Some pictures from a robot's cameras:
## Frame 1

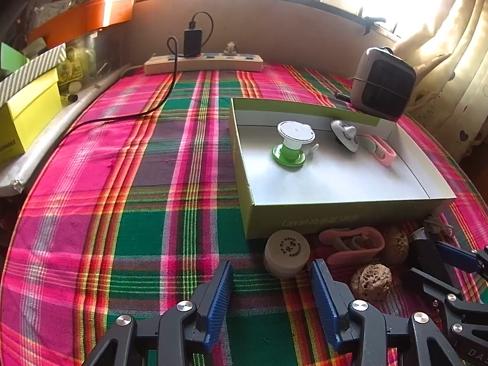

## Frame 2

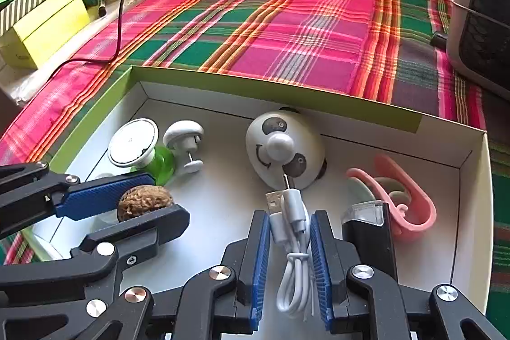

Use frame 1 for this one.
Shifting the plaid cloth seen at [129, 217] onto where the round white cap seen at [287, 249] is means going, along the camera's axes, 11cm right, 2cm down and 1cm back.
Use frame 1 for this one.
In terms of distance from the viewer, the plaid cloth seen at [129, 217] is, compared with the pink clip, closer.
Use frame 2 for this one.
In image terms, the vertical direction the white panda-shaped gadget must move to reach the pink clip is down.
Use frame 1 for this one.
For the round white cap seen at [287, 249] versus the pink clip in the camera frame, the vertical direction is down.
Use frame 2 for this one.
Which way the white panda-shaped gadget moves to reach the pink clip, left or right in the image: right.
